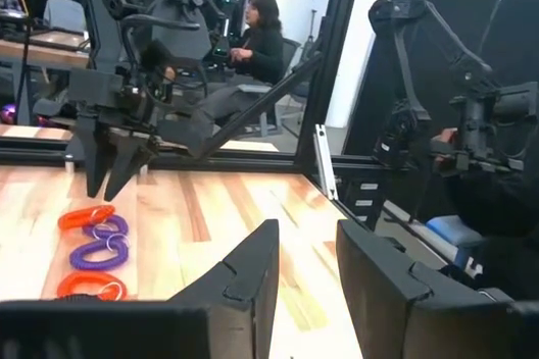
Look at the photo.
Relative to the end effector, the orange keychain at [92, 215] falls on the left.
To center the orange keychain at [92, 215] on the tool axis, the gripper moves 241 mm left and 125 mm down.
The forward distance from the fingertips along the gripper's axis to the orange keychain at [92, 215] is 265 mm.
